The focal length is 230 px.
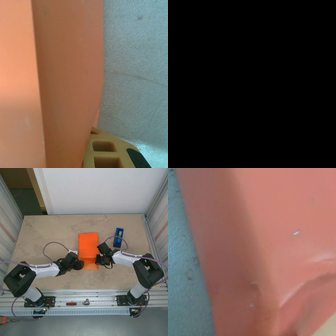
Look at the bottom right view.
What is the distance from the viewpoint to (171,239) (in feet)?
0.403

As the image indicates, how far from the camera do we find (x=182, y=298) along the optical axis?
11.7cm

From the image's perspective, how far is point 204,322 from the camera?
0.387ft

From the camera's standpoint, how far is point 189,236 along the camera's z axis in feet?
0.418

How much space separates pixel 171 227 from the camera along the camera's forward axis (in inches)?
4.90

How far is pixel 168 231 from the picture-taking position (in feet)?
0.405

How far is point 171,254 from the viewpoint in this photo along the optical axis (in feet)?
0.396

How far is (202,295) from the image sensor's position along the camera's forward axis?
4.78 inches
